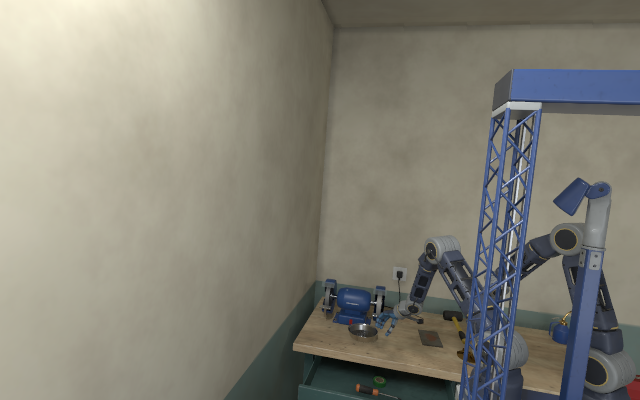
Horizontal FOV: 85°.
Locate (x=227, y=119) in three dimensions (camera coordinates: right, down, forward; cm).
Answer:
(-25.6, -22.3, 97.7)

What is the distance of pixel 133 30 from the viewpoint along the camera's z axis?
62.0 cm

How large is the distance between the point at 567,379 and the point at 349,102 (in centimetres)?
172.7

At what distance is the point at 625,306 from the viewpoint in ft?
6.357

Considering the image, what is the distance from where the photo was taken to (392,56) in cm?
210.3

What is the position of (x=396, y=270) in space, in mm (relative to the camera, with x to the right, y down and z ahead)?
(475, 438, 2192)

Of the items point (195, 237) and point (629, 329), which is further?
point (629, 329)

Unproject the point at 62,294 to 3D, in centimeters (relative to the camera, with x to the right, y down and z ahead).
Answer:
(-38.8, 14.2, 53.2)

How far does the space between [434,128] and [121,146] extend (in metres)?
1.818

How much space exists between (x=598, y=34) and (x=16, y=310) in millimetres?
2549

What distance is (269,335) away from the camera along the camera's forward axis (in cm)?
149.7

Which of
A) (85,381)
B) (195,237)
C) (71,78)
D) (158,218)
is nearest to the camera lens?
(71,78)

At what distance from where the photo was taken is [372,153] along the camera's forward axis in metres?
2.175

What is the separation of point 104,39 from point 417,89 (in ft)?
5.982

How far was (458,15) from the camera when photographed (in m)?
1.882

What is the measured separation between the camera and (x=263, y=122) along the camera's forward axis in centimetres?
122.7

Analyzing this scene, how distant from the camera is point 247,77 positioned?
3.523 ft

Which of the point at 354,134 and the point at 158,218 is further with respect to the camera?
the point at 354,134

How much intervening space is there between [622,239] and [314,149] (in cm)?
174.6

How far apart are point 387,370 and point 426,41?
1.828 m

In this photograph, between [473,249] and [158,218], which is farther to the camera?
[473,249]

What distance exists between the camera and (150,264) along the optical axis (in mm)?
719

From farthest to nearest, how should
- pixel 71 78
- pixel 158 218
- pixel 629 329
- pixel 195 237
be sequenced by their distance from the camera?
pixel 629 329
pixel 195 237
pixel 158 218
pixel 71 78
